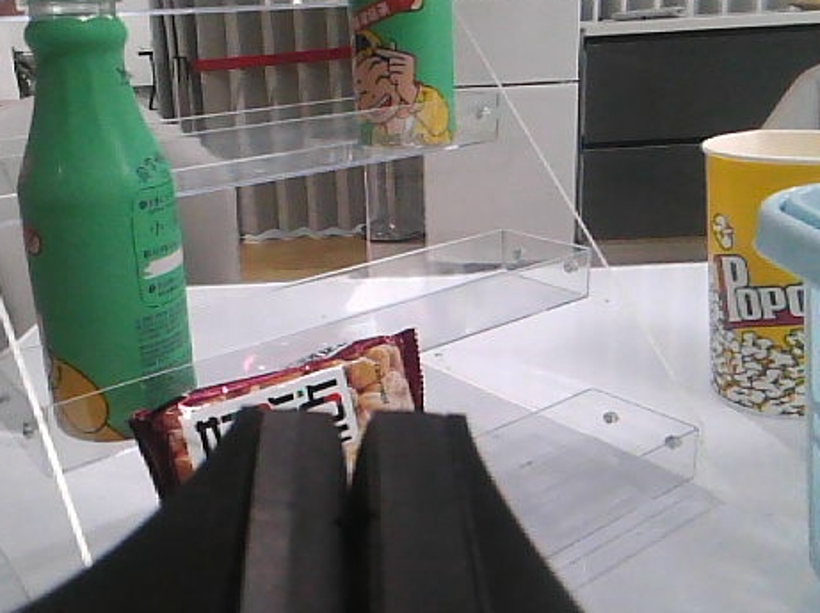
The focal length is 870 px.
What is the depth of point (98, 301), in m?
0.37
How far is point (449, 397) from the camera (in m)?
0.66
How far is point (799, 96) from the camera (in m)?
1.71
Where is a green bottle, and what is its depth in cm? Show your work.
Location: (96, 185)
Edges: (19, 204), (171, 183)
Size in pixels = sqrt((171 - 19)**2 + (204 - 183)**2) = 153 px
Actual size ~ 6.2 cm
Depth = focal length * actual size / size in pixels = 870 * 6.2 / 153 = 35.3 cm
